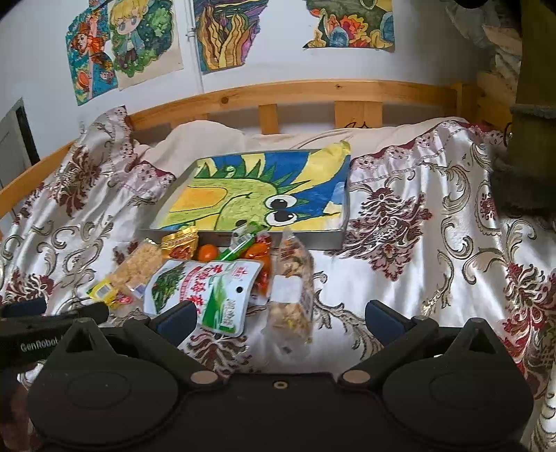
1. At what distance from the camera does the green stick pack at pixel column 240, row 243 appear? No need to be exact.
The depth is 334 millimeters.
2. Farther one, the wooden bed rail at pixel column 312, row 92 or the grey tray at pixel column 312, row 239?
The wooden bed rail is more distant.
3. distance from camera to the surface at column 357, row 173? No need to be exact.
Somewhere near 458 millimeters.
4. Estimate how far from the lens the gold pouch at pixel column 179, row 243 is. No need to be exact.
Around 373 millimeters.
5. What depth would a depth sensor at the camera report for the surface at column 187, row 107? No need to be exact.
Around 604 millimeters.
6. Is the surface at column 230, row 87 less than 300 millimeters out from the lens?
no
7. Between the wooden bed rail at pixel column 312, row 92 and the green stick pack at pixel column 240, row 243, how far is it? No need to be exact.
Straight line: 431 millimeters.
